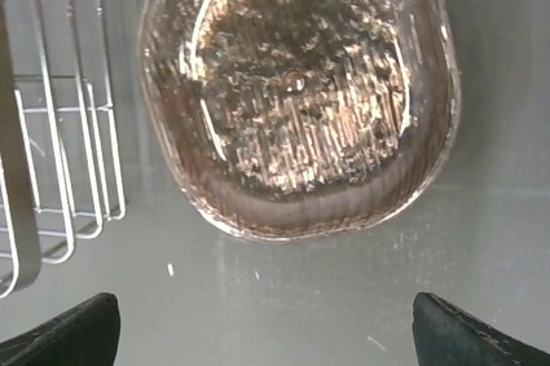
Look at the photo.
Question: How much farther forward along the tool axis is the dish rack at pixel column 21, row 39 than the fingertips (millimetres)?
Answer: 227 mm

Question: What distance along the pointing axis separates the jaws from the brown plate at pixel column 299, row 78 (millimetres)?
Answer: 126 mm

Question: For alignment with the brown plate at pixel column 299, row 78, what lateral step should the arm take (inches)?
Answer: right by 0.6 in

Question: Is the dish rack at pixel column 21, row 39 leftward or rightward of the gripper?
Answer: left

